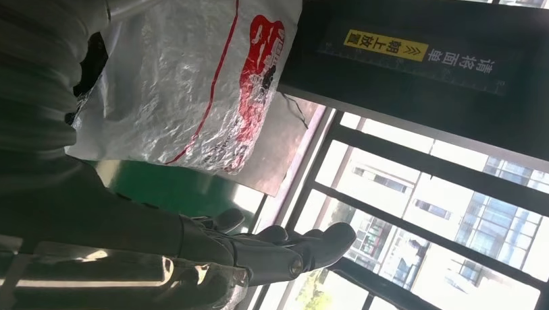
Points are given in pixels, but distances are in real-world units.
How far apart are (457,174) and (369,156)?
0.834 m

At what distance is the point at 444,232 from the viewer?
104.67 inches

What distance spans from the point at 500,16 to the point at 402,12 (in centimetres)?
9.4

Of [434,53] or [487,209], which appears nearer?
[434,53]

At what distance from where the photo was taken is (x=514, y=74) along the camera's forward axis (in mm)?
277

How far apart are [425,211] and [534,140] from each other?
2.821 m

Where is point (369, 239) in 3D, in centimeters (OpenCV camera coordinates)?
(93.0, 82.8, 281.7)

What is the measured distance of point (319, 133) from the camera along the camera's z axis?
2.992m

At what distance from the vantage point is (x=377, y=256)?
275.5cm

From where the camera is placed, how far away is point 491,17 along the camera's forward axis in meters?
0.296

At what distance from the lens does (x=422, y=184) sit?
2817mm

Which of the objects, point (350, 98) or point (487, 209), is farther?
point (487, 209)

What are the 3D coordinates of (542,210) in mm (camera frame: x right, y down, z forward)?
(2309, 480, 2467)

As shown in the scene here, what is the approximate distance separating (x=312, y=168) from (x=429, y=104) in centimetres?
265.5

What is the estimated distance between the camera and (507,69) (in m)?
0.280

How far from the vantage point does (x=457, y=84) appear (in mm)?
294

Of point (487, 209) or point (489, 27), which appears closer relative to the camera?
point (489, 27)

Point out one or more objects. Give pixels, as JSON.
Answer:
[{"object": "package", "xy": [193, 82]}]
